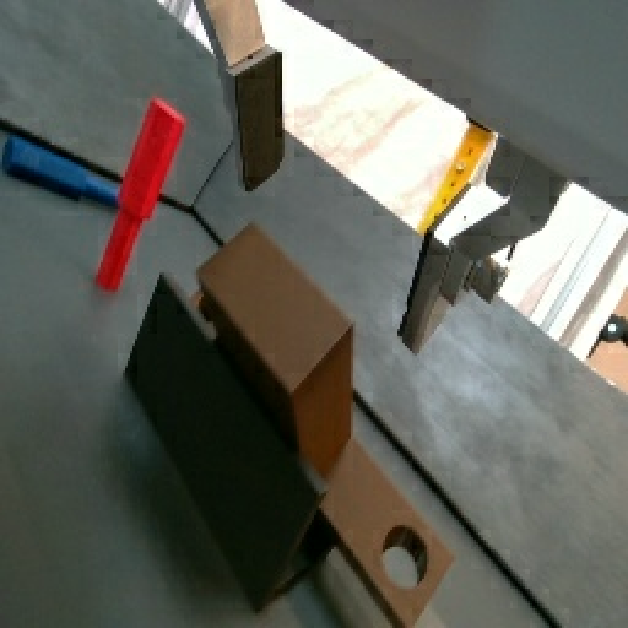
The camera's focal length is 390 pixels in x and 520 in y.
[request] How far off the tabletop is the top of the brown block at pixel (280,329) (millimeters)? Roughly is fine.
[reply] Its top is 91 mm up.
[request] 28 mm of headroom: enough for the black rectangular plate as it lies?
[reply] No.
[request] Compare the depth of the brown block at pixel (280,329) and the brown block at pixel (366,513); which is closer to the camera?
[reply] The nearer one is the brown block at pixel (280,329).
